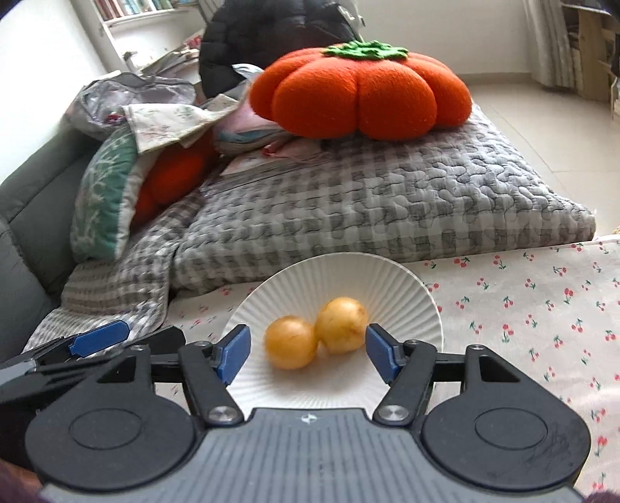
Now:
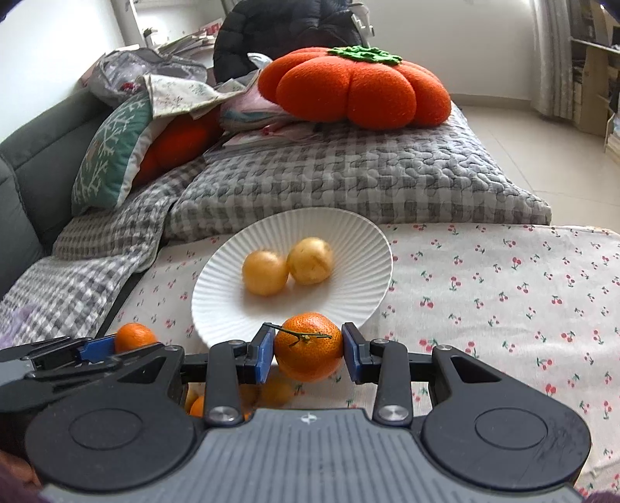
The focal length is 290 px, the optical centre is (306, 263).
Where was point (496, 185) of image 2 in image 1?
[540, 201]
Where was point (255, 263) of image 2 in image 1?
[280, 338]
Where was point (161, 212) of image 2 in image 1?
[164, 263]
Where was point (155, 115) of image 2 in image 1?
[141, 150]
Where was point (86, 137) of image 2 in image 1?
[76, 180]
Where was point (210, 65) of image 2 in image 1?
[197, 80]
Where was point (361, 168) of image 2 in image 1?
[386, 196]
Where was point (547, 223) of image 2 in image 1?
[592, 234]
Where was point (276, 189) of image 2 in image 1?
[289, 229]
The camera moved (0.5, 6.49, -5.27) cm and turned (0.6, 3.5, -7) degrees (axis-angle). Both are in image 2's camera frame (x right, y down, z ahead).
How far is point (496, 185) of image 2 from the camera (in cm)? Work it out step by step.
In image 1: (540, 201)
Lens distortion: too large to triangulate
Depth: about 30.5 cm
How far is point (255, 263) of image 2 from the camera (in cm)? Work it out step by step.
In image 1: (280, 338)
Lens distortion: small
Without the rotation = (280, 338) rotated by (-0.6, -3.5, 7) degrees = (253, 337)
Disparity in y = 337 - 263 = 74 px
Pixels from centre = 337 - 263 = 74 px
Depth = (focal length * move down - pixels from centre * move ahead) / disparity = (290 * 6.49 - 74 * (-5.27)) / 74 = (1882.1 - (-389.98)) / 74 = 2272.08 / 74 = 30.7 cm
